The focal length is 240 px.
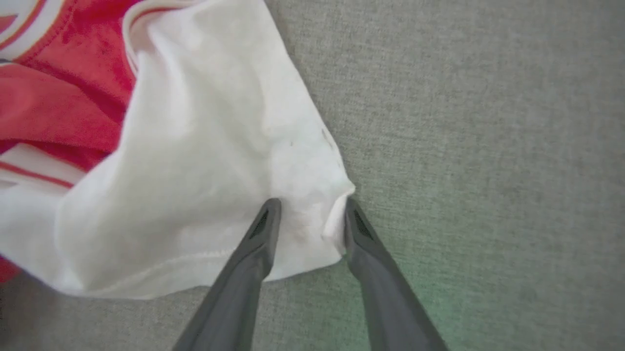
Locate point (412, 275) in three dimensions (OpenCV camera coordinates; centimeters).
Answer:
(4.1, 4.1, 9.6)

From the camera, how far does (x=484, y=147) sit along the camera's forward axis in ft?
0.324

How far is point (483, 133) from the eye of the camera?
10.0cm

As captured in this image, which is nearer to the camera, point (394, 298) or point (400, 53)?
point (394, 298)

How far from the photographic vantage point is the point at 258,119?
0.333 feet

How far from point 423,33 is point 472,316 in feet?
0.400

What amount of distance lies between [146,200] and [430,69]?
4.80 inches

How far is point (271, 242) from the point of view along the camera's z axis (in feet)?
0.271

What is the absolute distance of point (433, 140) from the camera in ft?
0.330

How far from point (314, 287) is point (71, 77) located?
0.140 metres

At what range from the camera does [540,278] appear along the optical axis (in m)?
0.092

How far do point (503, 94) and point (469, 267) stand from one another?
0.075 meters

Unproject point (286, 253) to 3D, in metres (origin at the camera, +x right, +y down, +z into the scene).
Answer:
(-0.010, 0.033, 0.100)

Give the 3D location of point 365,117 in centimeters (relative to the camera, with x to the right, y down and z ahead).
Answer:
(2.4, -2.5, 10.4)

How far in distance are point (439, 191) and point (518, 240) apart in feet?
0.120

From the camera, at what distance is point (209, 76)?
0.094 meters

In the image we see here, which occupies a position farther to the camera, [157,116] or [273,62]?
[273,62]

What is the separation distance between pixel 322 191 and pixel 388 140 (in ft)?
0.115

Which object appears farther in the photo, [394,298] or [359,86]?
[359,86]

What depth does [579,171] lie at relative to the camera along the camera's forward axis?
0.096m

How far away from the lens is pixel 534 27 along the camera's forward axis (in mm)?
107
